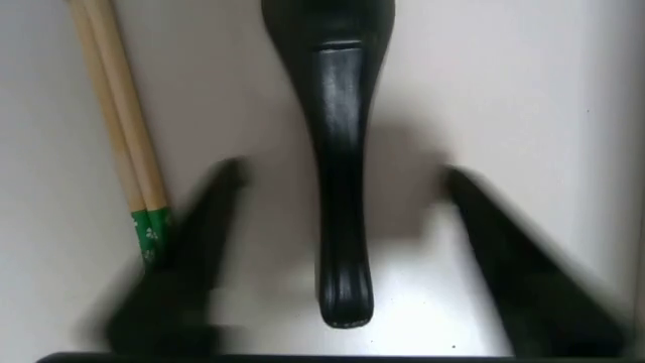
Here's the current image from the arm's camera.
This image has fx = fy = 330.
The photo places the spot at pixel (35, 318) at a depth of 152 millimetres.
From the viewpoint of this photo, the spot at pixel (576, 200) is 148 millimetres away.
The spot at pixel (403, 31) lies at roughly 133 millimetres from the camera.
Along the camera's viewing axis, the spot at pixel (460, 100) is 138 millimetres out.
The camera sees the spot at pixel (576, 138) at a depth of 142 millimetres.
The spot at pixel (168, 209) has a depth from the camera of 144 millimetres.
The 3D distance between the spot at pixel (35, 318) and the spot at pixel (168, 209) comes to 84 millimetres.
